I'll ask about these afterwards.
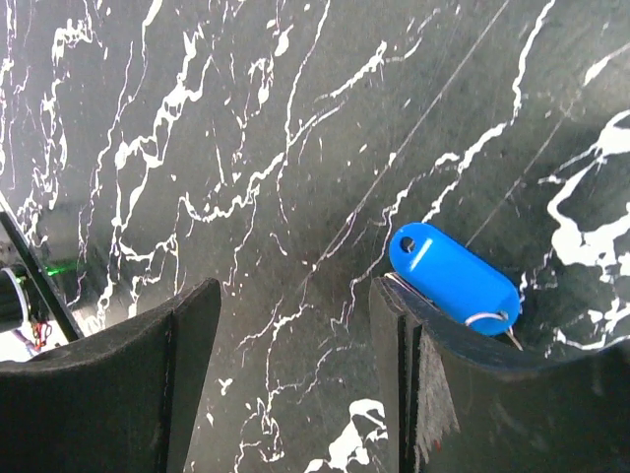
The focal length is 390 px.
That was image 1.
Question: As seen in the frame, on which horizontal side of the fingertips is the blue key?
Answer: right

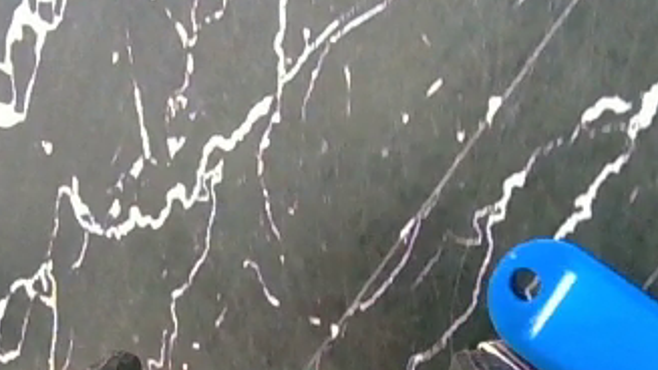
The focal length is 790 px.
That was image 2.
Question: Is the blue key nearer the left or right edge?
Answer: right

